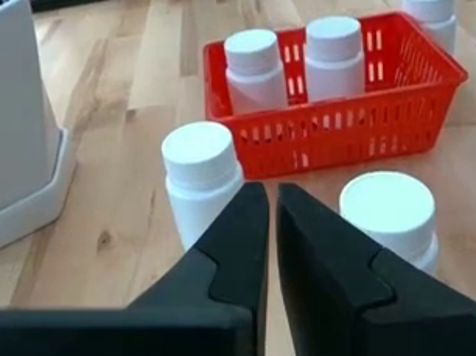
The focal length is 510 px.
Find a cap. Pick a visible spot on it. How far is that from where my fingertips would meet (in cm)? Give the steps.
Where the fingertips would meet: pixel (272, 205), depth ≈ 11.0 cm
Cap: pixel (385, 199), depth ≈ 20.6 cm
Forward = object depth - fingertip depth = 20.6 - 11.0 = 9.6 cm
Right of the fingertips ≈ 5.5 cm
Down from the fingertips ≈ 1.5 cm
Distance = √(forward² + right² + down²) = √(9.6² + 5.5² + 1.5²) = 11.2 cm
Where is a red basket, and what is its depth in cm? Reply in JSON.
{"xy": [311, 136], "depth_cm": 31.7}
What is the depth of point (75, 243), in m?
0.311
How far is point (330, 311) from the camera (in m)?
0.067
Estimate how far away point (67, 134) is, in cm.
39.2
